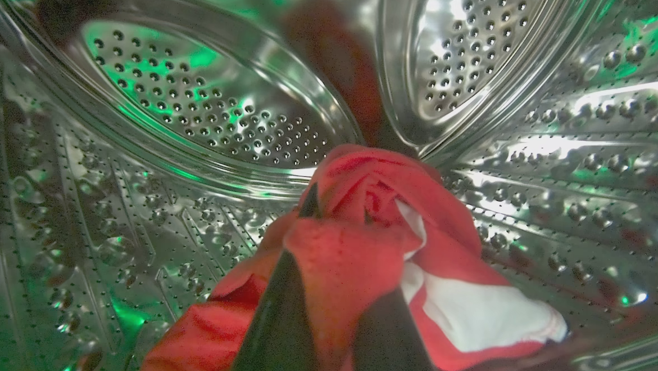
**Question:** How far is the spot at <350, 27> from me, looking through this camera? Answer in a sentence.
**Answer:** The depth of the spot at <350, 27> is 25.4 centimeters.

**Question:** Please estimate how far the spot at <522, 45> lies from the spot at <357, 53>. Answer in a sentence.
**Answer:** Between the spot at <522, 45> and the spot at <357, 53>, the distance is 17.4 centimeters.

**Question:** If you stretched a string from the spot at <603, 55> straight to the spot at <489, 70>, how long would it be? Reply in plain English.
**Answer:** Straight-line distance, the spot at <603, 55> to the spot at <489, 70>: 9.7 centimeters.

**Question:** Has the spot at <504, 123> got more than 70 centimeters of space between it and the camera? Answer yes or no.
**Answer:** no

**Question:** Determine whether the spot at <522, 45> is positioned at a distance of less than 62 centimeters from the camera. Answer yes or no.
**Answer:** yes

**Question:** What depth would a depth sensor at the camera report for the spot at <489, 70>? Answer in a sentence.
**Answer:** The depth of the spot at <489, 70> is 28.8 centimeters.

